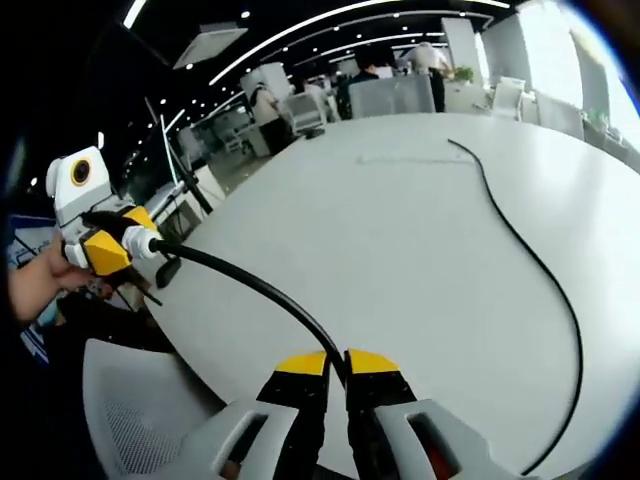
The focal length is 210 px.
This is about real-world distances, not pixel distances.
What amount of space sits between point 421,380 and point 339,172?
483 mm

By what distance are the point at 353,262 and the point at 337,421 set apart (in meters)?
0.202

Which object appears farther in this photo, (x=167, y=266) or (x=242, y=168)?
(x=242, y=168)

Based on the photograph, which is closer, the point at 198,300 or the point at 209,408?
the point at 209,408

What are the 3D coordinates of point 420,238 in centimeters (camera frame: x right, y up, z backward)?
(12.9, 1.4, -28.1)

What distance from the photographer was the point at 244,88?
3.732 meters

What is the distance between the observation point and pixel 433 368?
16.0 centimetres

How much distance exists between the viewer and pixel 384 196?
37.9cm

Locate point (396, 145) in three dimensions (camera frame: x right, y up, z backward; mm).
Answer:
(200, 306, -555)

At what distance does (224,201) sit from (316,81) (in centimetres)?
322.9

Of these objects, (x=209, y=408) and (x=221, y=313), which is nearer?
(x=209, y=408)

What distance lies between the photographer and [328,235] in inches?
13.73

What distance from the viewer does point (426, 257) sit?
0.835 ft

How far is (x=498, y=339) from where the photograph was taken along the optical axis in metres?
0.148

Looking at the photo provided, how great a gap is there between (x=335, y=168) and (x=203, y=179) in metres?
1.725

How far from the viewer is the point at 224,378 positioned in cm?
21.0

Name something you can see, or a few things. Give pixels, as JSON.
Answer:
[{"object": "cable", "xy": [258, 286]}, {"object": "gland", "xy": [148, 245]}]

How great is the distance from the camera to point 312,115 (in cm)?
245.7
